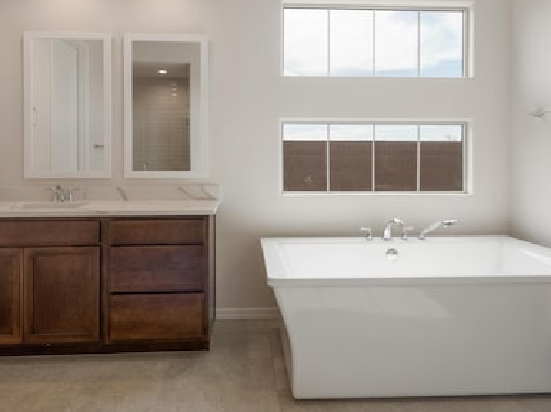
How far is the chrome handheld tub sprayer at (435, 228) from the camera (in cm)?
270.4
